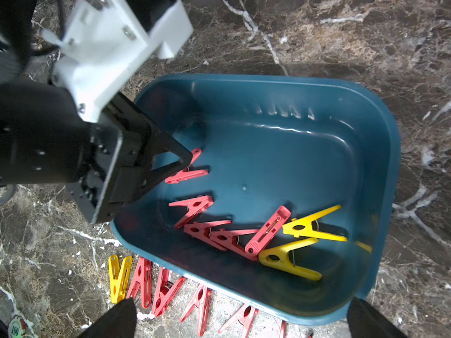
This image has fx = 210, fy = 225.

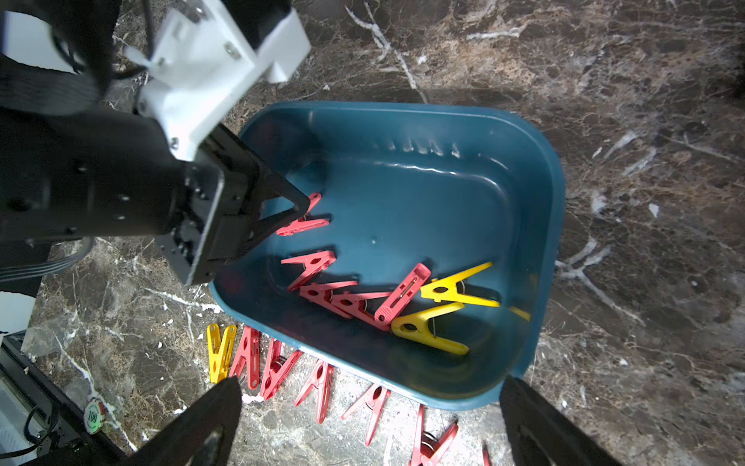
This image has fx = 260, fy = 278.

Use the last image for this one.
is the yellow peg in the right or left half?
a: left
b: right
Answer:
a: left
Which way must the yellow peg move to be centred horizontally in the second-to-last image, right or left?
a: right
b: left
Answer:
a: right
